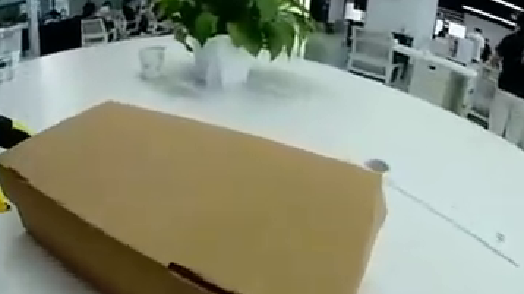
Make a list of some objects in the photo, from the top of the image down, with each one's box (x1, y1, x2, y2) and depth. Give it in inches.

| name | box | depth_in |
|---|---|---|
| white office chair | [81, 18, 110, 47] | 159.4 |
| white office chair | [347, 28, 403, 85] | 111.9 |
| white desk | [394, 45, 479, 116] | 97.0 |
| clear glass cup | [139, 47, 165, 79] | 29.4 |
| white office chair | [470, 66, 498, 124] | 78.0 |

